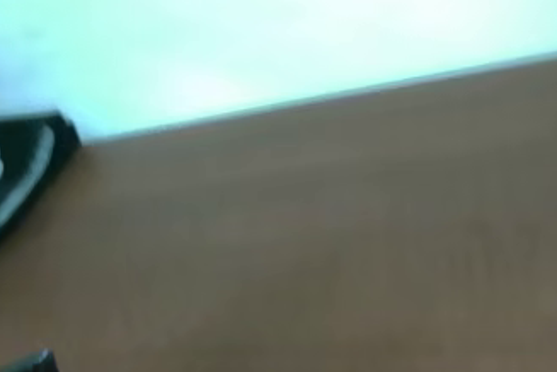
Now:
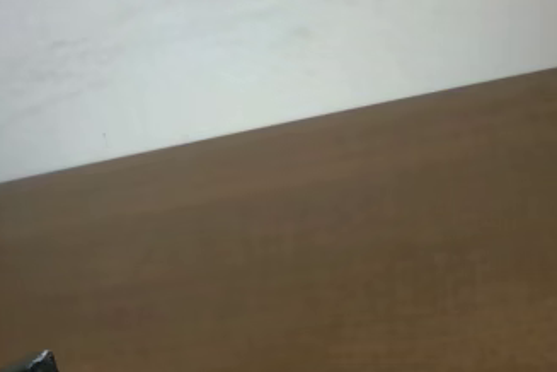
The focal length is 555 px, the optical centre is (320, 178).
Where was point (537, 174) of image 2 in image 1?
out of view
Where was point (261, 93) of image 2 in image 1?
[344, 61]
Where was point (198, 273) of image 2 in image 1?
[303, 237]
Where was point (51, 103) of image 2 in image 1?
[157, 69]
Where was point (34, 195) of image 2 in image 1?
[147, 151]
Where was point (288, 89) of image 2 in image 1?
[369, 58]
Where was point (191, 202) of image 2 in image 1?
[288, 167]
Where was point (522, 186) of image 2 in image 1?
out of view
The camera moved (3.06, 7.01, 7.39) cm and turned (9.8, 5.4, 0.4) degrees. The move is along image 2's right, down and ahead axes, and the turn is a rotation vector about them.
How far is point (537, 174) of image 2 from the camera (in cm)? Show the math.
Match in image 1: out of view, so can't triangulate
Depth by eye ≈ 42.7 cm
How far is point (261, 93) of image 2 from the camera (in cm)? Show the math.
Match in image 1: (344, 61)
Lens distortion: small
Without the rotation = (344, 61) rotated by (-9.8, -5.4, -0.4) degrees = (291, 158)
Shift in y = 158 - 93 = 65 px
Pixels from centre = 158 - 178 = -20 px
Depth = (focal length × move down - pixels from centre × move ahead) / shift = (555 × 7.01 - (-20) × 7.39) / 65 = (3890.55 - (-147.8)) / 65 = 4038.35 / 65 = 62.1 cm
